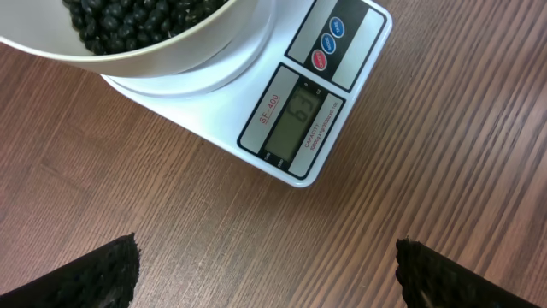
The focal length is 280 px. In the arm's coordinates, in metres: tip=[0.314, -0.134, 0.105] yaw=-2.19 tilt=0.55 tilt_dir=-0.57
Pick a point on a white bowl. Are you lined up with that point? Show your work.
White bowl: at (38, 32)
Where the gripper would land: (277, 213)
Error right in the image ≈ -0.126 m
Error up in the image ≈ 0.101 m
Image right, in the arm's axes = (cos(yaw), sin(yaw)) = (cos(-2.19), sin(-2.19)) = (-0.580, -0.814)
Image up, in the arm's axes = (-sin(yaw), cos(yaw)) = (0.814, -0.580)
Move = error right × image right + error up × image up = -0.126 × (-0.580, -0.814) + 0.101 × (0.814, -0.580) = (0.155, 0.044) m
Goal = tip + move = (0.314, -0.134) + (0.155, 0.044) = (0.469, -0.090) m
Distance to move = √(0.155² + 0.044²) = 0.161 m
Lined up (within 0.02 m)? 0.161 ≥ 0.02, so no
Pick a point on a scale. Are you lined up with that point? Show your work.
Scale: at (265, 99)
Where the gripper would land: (277, 213)
Error right in the image ≈ -0.008 m
Error up in the image ≈ 0.082 m
Image right, in the arm's axes = (cos(yaw), sin(yaw)) = (cos(-2.19), sin(-2.19)) = (-0.580, -0.814)
Image up, in the arm's axes = (-sin(yaw), cos(yaw)) = (0.814, -0.580)
Move = error right × image right + error up × image up = -0.008 × (-0.580, -0.814) + 0.082 × (0.814, -0.580) = (0.071, -0.041) m
Goal = tip + move = (0.314, -0.134) + (0.071, -0.041) = (0.385, -0.175) m
Distance to move = √(0.071² + (-0.041)²) = 0.082 m
Lined up (within 0.02 m)? 0.082 ≥ 0.02, so no
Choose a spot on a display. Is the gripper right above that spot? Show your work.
Display: at (284, 142)
Where the gripper would land: (277, 213)
Error right in the image ≈ 0.004 m
Error up in the image ≈ 0.052 m
Image right, in the arm's axes = (cos(yaw), sin(yaw)) = (cos(-2.19), sin(-2.19)) = (-0.580, -0.814)
Image up, in the arm's axes = (-sin(yaw), cos(yaw)) = (0.814, -0.580)
Move = error right × image right + error up × image up = 0.004 × (-0.580, -0.814) + 0.052 × (0.814, -0.580) = (0.040, -0.033) m
Goal = tip + move = (0.314, -0.134) + (0.040, -0.033) = (0.354, -0.167) m
Distance to move = √(0.040² + (-0.033)²) = 0.052 m
Lined up (within 0.02 m)? 0.052 ≥ 0.02, so no
